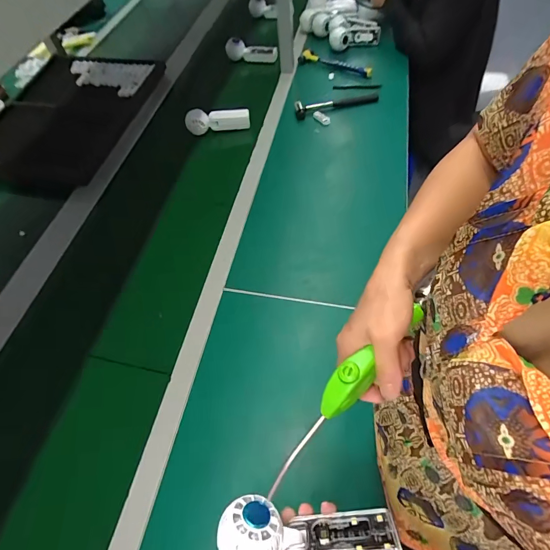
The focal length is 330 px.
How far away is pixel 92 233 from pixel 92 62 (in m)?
0.640

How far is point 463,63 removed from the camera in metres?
1.101

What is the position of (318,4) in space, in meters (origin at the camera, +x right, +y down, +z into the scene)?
(0.163, -1.015, 1.235)

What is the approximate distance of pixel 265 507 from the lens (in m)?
0.329

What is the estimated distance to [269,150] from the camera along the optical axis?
0.846 metres

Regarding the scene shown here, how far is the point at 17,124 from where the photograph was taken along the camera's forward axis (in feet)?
3.613

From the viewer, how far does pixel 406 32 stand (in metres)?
1.045

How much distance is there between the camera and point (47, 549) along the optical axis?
0.457m

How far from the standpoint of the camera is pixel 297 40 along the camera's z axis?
1.189 meters

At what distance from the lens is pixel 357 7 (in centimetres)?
118.3

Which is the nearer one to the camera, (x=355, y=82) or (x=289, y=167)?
(x=289, y=167)

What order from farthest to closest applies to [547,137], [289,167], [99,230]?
[99,230], [289,167], [547,137]

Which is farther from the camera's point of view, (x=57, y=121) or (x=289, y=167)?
(x=57, y=121)

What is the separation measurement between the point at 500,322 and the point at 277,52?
3.979 ft

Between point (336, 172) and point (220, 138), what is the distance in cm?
35.7

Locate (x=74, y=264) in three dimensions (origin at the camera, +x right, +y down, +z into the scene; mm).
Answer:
(-635, -35, 1041)

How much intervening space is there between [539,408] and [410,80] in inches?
43.92

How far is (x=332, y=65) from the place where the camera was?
3.463 feet

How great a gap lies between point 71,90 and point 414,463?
4.423 ft

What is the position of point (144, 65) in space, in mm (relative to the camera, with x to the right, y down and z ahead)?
(-442, -712, 1117)

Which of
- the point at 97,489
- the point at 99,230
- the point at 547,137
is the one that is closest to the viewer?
the point at 547,137

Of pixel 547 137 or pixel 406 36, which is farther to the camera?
pixel 406 36

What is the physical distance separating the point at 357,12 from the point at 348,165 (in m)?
0.695
